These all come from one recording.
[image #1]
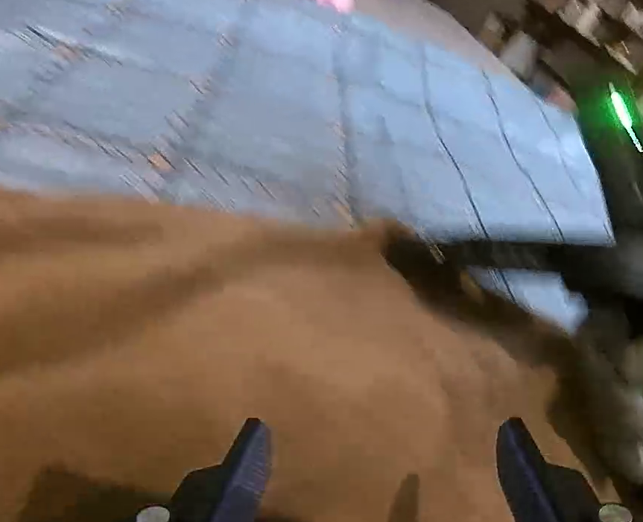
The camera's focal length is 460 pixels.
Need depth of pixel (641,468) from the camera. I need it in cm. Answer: 17.1cm
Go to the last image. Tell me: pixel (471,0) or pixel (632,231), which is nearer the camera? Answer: Pixel (632,231)
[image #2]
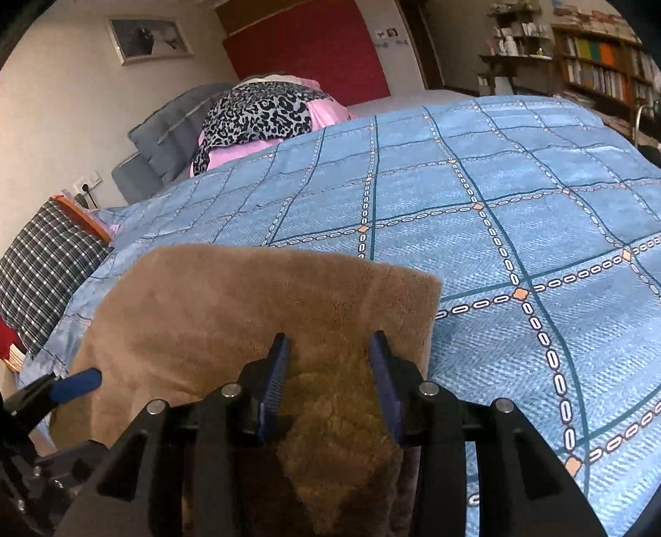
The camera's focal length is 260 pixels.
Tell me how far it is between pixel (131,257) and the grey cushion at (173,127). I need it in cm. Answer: 125.5cm
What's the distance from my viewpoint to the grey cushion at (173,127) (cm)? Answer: 124.7cm
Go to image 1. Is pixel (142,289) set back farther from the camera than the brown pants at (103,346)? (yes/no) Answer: Yes
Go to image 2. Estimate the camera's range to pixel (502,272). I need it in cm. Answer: 17.5cm
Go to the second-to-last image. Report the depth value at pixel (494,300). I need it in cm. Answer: 27.2cm
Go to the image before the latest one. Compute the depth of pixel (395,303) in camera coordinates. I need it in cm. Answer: 24.4cm
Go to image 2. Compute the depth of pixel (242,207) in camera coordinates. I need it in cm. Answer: 46.7cm
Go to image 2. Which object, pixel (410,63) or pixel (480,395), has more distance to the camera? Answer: Pixel (410,63)
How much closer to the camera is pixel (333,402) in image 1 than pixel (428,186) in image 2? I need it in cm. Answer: 13.2cm
